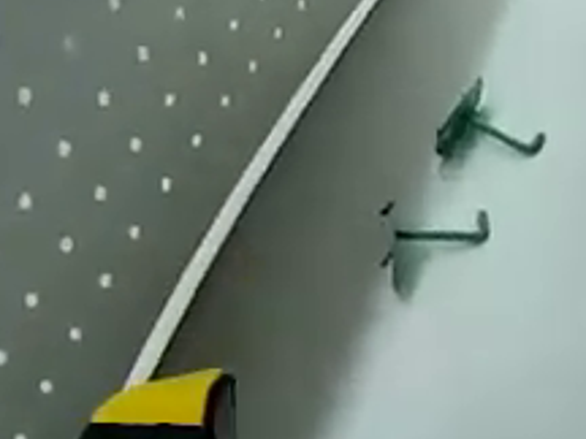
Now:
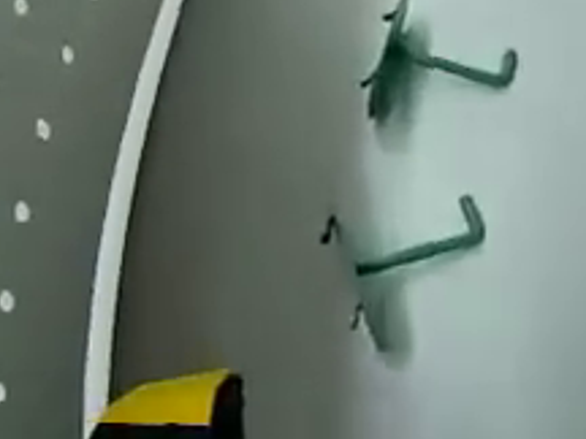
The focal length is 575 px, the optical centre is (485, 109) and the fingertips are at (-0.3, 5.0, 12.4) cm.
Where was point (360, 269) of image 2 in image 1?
[399, 234]
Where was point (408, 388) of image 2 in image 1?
[404, 316]
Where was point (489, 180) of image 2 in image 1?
[503, 206]
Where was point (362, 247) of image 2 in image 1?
[404, 223]
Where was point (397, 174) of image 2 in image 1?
[444, 192]
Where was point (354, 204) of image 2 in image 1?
[408, 200]
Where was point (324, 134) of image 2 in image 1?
[400, 156]
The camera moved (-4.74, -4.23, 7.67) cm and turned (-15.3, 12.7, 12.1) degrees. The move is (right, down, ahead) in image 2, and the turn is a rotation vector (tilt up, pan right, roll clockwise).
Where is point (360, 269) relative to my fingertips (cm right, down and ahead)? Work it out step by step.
Same point in image 1: (399, 234)
Lens distortion: small
Without the rotation = (399, 234) rotated by (15.3, -12.7, -12.1) degrees = (280, 111)
Parallax in y = 111 - 269 = -158 px
Pixels from centre = 111 - 109 = 2 px
Depth = (focal length * move down - pixels from centre * move ahead) / parallax = (575 * (-4.23) - 2 * 7.67) / (-158) = (-2432.25 - 15.34) / (-158) = -2447.59 / (-158) = 15.5 cm
Right of the camera ≈ -3.5 cm
Down from the camera ≈ 4.5 cm
From the fingertips = (right, down, depth) - fingertips = (-3.5, 4.5, 15.5) - (-0.3, 5.0, 12.4) = (-3.2, -0.5, 3.1) cm
Between the fingers? no
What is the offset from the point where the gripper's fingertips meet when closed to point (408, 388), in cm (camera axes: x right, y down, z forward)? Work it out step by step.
Same point in image 1: (404, 316)
Lens distortion: noticeable, but triangulation still works here
Without the rotation = (404, 316) rotated by (15.3, -12.7, -12.1) degrees = (307, 186)
Parallax in y = 186 - 388 = -202 px
Pixels from centre = 186 - 109 = 77 px
Depth = (focal length * move down - pixels from centre * move ahead) / parallax = (575 * (-4.23) - 77 * 7.67) / (-202) = (-2432.25 - 590.59) / (-202) = -3022.84 / (-202) = 15.0 cm
Right of the camera ≈ -2.2 cm
Down from the camera ≈ 8.0 cm
From the fingertips = (right, down, depth) - fingertips = (-2.2, 8.0, 15.0) - (-0.3, 5.0, 12.4) = (-1.9, 3.0, 2.6) cm
Between the fingers? no
